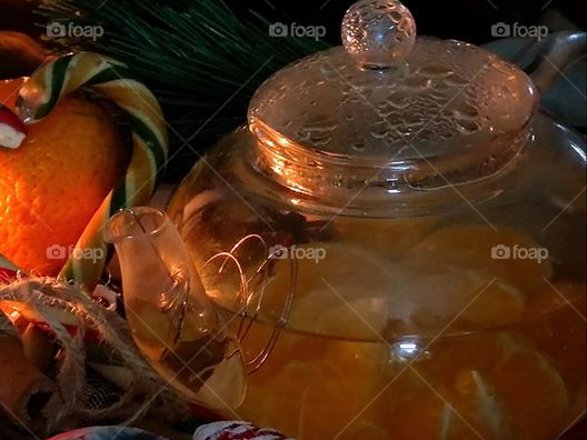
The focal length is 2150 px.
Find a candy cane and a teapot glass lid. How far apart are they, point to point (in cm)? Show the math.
Candy cane: at (3, 136), depth ≈ 67.2 cm
Teapot glass lid: at (393, 105), depth ≈ 59.2 cm
Difference in the image plane ≈ 10.9 cm
Depth difference = 67.2 − 59.2 = 8.0 cm
Total distance = √(difference in the image plane² + depth difference²) = √(10.9² + 8.0²) = 13.5 cm
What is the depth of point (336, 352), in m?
0.584
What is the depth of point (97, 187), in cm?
68.5
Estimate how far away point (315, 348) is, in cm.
58.6
